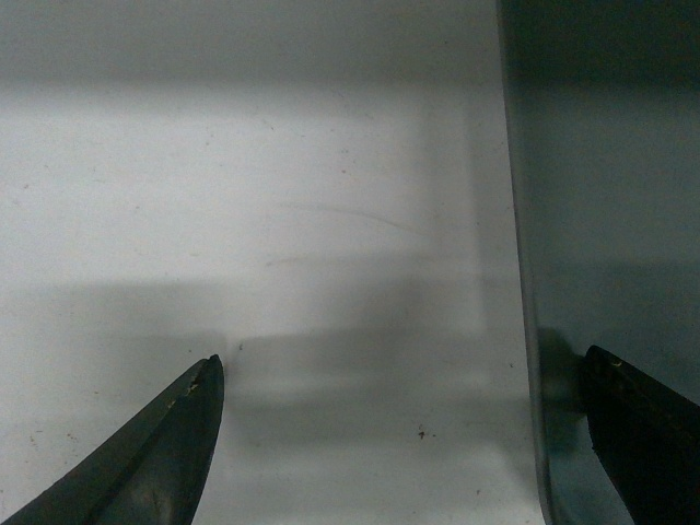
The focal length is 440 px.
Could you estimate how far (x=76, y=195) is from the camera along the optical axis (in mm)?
111

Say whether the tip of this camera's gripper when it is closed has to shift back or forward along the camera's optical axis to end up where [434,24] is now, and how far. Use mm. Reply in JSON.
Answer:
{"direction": "forward", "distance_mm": 21}

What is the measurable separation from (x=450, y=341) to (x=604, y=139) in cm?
6.5

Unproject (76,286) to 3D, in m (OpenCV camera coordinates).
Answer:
(-0.069, 0.003, 0.108)

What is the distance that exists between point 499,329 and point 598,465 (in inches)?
1.47

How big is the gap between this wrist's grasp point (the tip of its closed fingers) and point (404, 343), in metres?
0.009

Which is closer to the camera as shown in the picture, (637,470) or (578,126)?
(637,470)

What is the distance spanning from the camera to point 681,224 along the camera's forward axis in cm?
10.9

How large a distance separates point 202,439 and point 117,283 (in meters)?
0.045

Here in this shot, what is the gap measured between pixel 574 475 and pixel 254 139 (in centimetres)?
11.0

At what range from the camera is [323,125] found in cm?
11.4

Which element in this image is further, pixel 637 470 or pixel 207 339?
pixel 207 339

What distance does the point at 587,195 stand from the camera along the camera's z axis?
110 millimetres

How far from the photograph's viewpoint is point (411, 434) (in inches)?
4.15

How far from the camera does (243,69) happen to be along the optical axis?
0.375 ft

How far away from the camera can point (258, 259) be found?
0.109m

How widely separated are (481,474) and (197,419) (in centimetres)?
6.6

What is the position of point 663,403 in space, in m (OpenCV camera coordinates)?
(0.054, 0.023, 0.077)

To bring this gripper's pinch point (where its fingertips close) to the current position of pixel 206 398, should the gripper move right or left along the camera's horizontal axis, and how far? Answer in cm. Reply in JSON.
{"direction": "left", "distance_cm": 4.0}

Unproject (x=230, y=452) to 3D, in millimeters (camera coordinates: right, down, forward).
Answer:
(-30, 42, 103)

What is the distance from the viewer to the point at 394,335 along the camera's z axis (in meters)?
0.107

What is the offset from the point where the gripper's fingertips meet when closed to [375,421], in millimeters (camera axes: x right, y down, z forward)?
(-5, 13, 5)

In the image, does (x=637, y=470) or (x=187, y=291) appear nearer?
(x=637, y=470)

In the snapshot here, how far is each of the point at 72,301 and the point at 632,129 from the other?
0.481 feet

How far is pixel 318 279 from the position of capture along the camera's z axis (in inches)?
4.28
